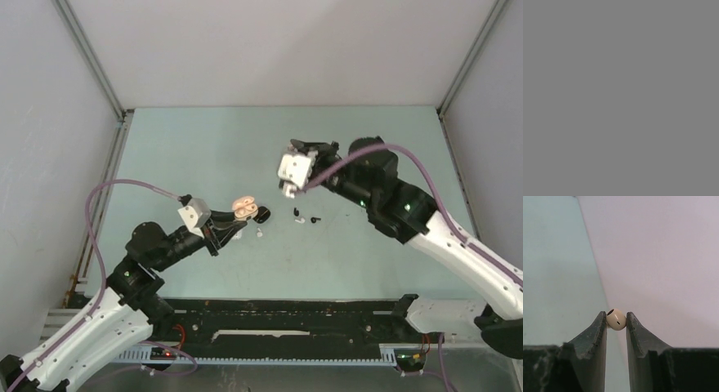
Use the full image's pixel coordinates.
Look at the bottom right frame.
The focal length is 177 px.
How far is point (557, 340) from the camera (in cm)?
53.2
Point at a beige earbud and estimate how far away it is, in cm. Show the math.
Location: (615, 319)
Edge pixels: (616, 308), (616, 330)
Apparent size = 330 - 308 = 22 px
Actual size ~ 1.7 cm
Distance = focal length * actual size / apparent size = 177 * 1.7 / 22 = 13.7 cm
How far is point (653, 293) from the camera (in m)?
0.667
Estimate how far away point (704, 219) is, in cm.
54.9
